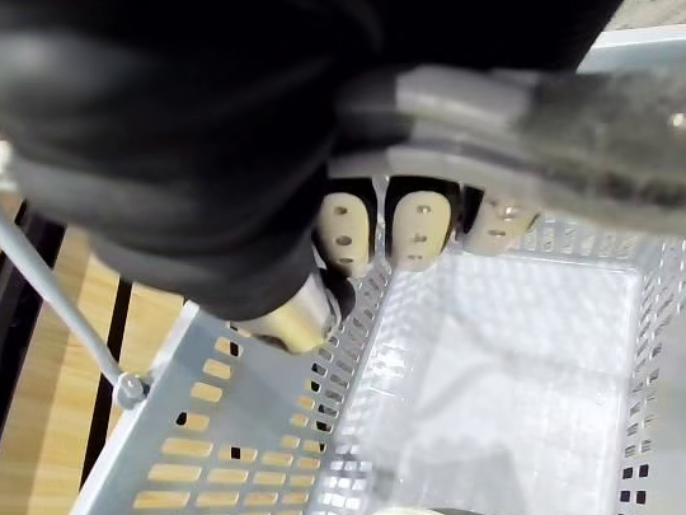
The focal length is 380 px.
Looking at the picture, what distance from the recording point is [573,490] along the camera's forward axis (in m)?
0.25

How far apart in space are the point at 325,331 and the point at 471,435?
0.24 meters

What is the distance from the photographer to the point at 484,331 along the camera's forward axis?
322mm

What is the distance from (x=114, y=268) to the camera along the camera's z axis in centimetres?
6.6

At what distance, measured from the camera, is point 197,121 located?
0.158 ft

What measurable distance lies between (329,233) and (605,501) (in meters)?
0.27

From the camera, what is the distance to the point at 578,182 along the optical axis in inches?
2.23

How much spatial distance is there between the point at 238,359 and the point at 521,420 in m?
0.21

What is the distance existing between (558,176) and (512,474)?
0.28 metres

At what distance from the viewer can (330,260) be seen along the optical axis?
0.346 feet

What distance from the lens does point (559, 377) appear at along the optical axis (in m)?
0.29

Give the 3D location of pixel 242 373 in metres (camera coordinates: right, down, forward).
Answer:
(-0.061, 0.070, 0.227)

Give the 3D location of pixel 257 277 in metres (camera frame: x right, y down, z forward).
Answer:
(-0.015, 0.004, 0.069)

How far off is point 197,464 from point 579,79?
23.5cm

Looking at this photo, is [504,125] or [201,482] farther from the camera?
[201,482]

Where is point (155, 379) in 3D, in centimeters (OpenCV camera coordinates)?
(-9.0, 5.9, 18.1)

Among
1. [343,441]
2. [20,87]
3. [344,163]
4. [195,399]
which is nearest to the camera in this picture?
[20,87]

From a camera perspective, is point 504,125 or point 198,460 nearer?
point 504,125

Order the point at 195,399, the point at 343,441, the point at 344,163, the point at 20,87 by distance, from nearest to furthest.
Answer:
the point at 20,87, the point at 344,163, the point at 195,399, the point at 343,441

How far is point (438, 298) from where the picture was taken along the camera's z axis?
1.151 ft

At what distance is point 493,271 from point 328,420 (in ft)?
0.64

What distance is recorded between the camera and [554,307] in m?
0.31

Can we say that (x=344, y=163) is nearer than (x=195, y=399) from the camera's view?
Yes
